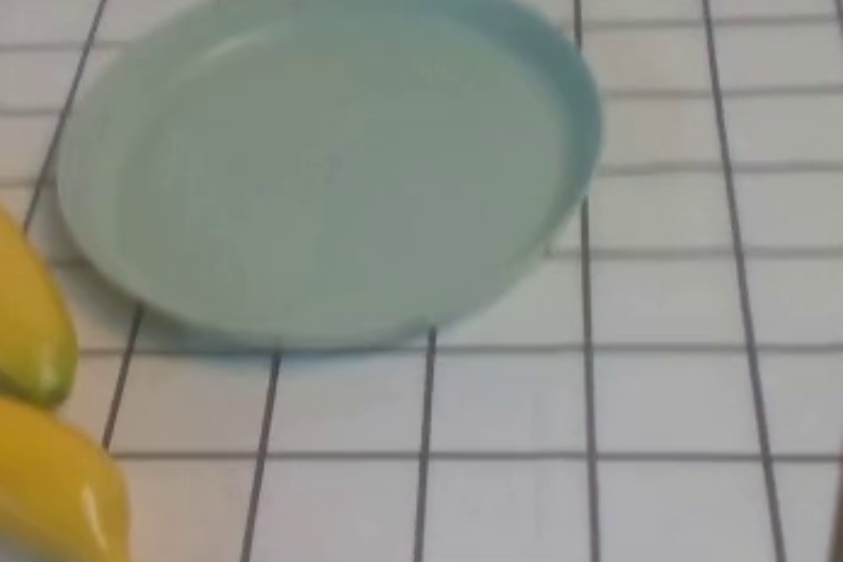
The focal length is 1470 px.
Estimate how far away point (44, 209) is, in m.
0.500
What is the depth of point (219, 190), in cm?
49.0
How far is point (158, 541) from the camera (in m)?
0.404
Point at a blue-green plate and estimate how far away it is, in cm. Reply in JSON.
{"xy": [330, 161], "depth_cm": 49.4}
